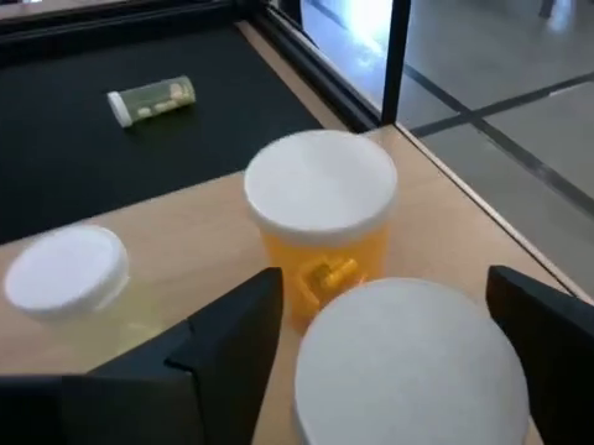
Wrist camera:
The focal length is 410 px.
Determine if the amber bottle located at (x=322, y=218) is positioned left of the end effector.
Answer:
Yes
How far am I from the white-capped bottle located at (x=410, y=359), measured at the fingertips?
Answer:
Approx. 3.1 cm
